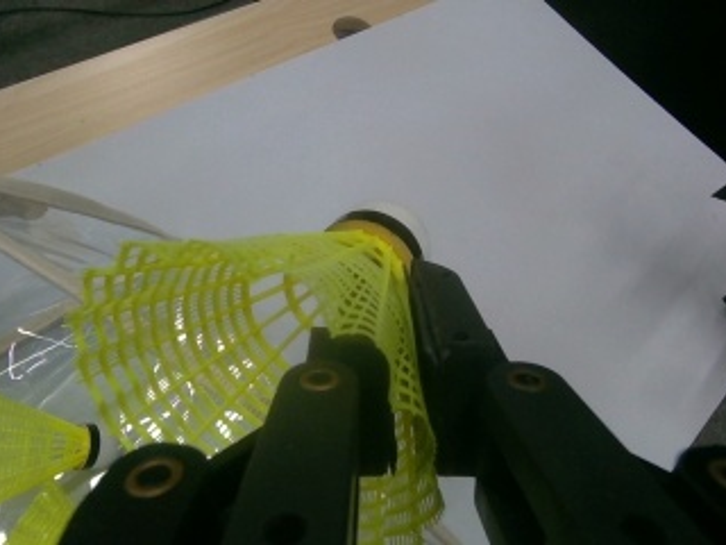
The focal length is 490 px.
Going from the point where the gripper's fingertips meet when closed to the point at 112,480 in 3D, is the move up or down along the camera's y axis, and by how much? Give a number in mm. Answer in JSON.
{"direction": "down", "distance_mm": 17}

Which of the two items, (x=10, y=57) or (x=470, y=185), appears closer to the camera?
(x=470, y=185)

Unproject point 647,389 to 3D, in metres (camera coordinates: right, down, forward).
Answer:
(0.245, 0.101, 0.430)

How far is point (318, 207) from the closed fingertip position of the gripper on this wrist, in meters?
0.320

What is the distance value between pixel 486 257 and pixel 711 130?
0.457 meters

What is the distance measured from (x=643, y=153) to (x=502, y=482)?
1.927ft

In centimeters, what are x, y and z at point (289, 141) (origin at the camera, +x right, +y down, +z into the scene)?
(-6.7, -11.8, 44.5)

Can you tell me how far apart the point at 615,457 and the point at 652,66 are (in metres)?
0.768

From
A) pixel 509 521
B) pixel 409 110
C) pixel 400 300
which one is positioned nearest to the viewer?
pixel 509 521

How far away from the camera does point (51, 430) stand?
26.6 cm

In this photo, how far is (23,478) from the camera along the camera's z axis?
0.816ft

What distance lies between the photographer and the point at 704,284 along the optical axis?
1.626ft

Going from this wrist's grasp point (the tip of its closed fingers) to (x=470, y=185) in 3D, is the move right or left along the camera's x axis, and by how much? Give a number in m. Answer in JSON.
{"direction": "right", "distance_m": 0.097}

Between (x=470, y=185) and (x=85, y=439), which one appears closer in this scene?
(x=85, y=439)

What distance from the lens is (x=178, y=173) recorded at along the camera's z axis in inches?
15.90

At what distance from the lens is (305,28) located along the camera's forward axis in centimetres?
53.7

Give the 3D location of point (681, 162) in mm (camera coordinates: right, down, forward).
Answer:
(359, -124, 562)

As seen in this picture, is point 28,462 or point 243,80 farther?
point 243,80

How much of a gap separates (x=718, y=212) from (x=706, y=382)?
0.205 metres

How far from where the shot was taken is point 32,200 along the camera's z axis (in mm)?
219

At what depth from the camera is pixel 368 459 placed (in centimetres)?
8.1

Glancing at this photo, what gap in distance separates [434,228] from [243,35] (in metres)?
0.290

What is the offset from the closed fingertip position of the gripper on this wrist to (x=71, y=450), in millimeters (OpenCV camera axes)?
(-172, 94, 158)

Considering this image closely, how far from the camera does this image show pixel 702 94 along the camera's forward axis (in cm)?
67.4

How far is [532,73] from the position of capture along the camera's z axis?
22.27 inches

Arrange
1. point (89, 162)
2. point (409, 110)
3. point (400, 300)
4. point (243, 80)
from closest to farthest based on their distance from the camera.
point (400, 300)
point (89, 162)
point (243, 80)
point (409, 110)

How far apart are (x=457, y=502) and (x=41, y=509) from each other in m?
0.259
